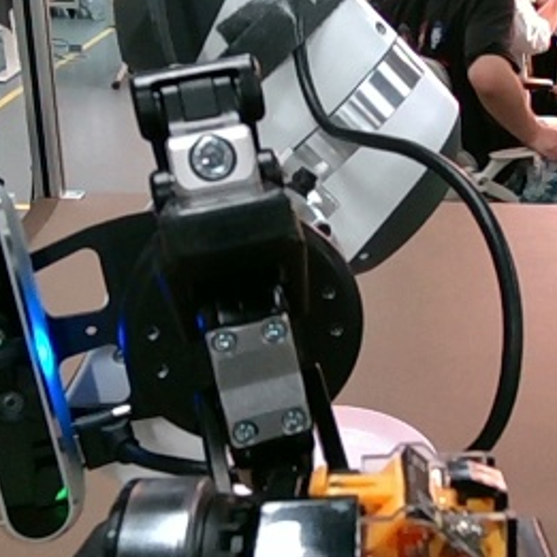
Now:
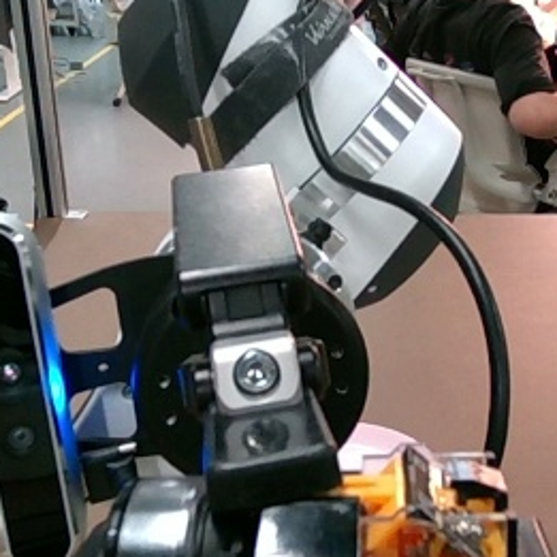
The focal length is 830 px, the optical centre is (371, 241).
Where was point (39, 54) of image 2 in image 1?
[38, 33]
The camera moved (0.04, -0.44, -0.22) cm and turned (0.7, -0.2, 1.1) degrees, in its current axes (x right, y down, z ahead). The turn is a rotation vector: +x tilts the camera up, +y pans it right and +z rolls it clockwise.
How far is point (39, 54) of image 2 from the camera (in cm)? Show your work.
Same point in image 1: (38, 33)
Lens distortion: small
Without the rotation = (38, 33) rotated by (-0.7, 0.2, -1.1) degrees = (39, 50)
Parallax in y = 50 - 54 = -4 px, too small to triangulate
Estimated depth ~ 124.4 cm
